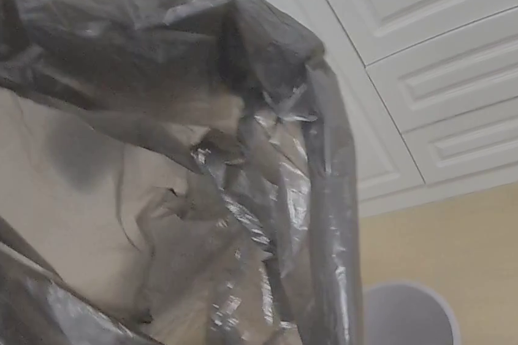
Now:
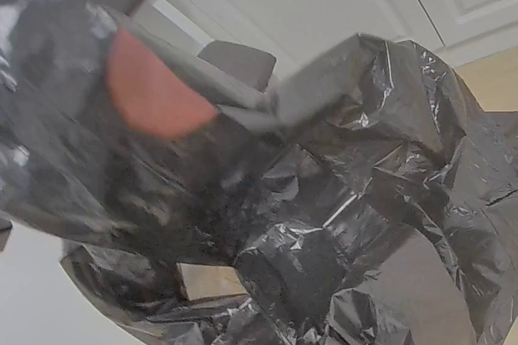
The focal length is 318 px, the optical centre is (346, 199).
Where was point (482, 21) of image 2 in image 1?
[458, 167]
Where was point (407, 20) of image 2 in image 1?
[395, 160]
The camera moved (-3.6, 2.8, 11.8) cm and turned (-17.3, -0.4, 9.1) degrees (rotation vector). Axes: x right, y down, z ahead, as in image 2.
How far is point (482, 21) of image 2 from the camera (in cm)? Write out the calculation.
Match in image 1: (458, 167)
Lens distortion: too large to triangulate
Depth by eye ≈ 60.2 cm
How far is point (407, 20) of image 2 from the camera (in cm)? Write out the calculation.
Match in image 1: (395, 160)
Lens distortion: too large to triangulate
Depth by eye ≈ 62.7 cm
